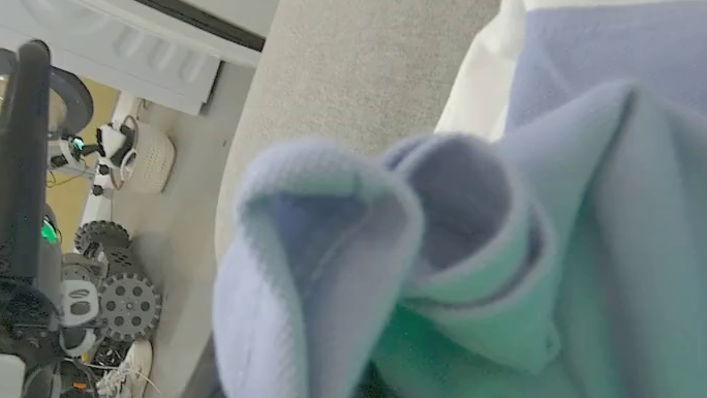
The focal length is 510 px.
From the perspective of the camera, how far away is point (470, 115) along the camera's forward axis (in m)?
0.213

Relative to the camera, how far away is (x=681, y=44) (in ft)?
0.476

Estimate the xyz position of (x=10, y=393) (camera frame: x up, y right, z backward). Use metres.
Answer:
(-0.073, -0.128, -0.173)

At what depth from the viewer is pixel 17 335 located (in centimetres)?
18.4

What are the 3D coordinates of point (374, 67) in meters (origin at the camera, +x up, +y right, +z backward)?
(0.068, 0.010, -0.269)

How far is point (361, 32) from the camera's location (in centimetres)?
28.6

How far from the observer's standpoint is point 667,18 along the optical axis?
0.490ft

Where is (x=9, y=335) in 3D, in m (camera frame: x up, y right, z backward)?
(-0.054, -0.135, -0.183)

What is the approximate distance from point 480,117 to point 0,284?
195 millimetres

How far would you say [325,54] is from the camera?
0.308 metres

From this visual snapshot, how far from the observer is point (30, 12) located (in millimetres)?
1056

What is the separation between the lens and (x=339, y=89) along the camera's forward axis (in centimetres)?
29.1

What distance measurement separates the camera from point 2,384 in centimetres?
17.0
